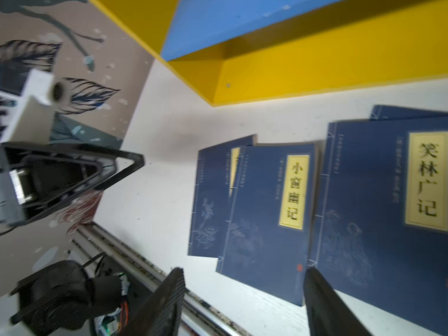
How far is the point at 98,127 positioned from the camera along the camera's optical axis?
0.656m

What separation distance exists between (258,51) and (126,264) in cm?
50.2

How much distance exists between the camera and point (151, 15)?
1.009 feet

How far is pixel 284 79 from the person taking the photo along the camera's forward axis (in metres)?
0.326

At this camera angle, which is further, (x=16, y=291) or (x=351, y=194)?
(x=16, y=291)

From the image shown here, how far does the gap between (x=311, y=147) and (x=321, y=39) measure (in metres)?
0.181

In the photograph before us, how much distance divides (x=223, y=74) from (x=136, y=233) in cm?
38.3

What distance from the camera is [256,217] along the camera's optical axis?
0.283m

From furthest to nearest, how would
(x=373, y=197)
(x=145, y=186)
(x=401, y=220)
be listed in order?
(x=145, y=186)
(x=373, y=197)
(x=401, y=220)

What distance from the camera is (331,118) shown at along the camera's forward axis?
27.3 cm

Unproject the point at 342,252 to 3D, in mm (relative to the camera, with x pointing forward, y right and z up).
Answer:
(207, 132, -88)

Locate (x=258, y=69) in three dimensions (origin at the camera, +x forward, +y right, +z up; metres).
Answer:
(0.367, 0.068, 0.175)

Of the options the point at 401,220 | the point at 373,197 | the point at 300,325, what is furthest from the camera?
the point at 300,325

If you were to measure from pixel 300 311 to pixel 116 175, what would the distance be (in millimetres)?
296

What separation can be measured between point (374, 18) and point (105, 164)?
1.282 ft

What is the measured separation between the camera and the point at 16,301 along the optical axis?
320mm

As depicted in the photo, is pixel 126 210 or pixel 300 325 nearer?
pixel 300 325

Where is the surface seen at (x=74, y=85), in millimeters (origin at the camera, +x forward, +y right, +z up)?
(602, -416, 218)

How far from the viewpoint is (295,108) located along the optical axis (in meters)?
0.314

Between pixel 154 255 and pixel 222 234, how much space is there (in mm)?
181

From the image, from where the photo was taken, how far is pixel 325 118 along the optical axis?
0.911ft

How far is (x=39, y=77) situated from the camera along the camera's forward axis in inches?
8.73

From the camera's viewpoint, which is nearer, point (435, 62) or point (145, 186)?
point (435, 62)
